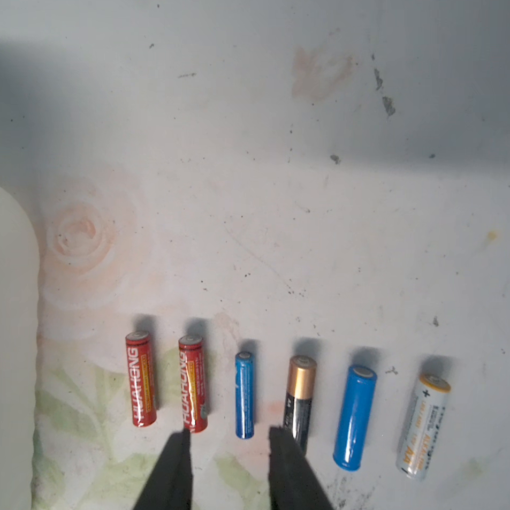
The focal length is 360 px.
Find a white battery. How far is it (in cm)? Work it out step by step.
Position in the image: (432, 391)
Edges: (408, 476), (436, 375)
Apparent span = √((436 - 408)² + (476 - 375)²) = 105 px
True span ≈ 5.1 cm
Depth = focal length × true span / apparent span = 360 × 5.1 / 105 = 17.5 cm
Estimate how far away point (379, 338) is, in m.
0.187
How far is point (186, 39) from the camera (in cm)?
18.2
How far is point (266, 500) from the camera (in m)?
0.208
